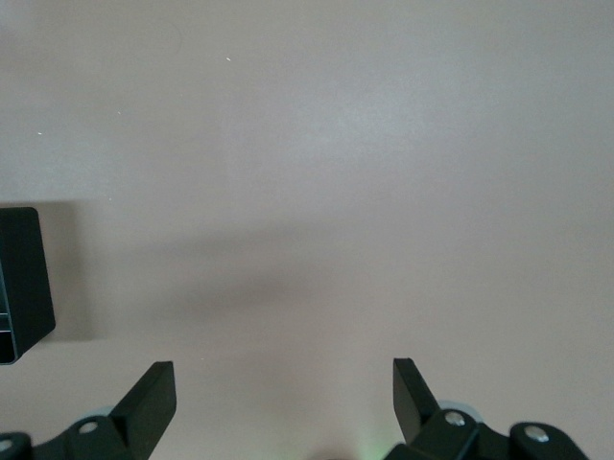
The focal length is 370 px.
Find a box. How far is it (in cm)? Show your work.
Location: (22, 283)
Endpoints: (27, 207), (27, 350)
Apparent size = 350 - 207 = 143 px
Physical size ≈ 22.9 cm
Depth = focal length * physical size / apparent size = 370 * 22.9 / 143 = 59.3 cm
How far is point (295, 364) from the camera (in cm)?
66.8
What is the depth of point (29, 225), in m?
0.595
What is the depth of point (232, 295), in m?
0.647
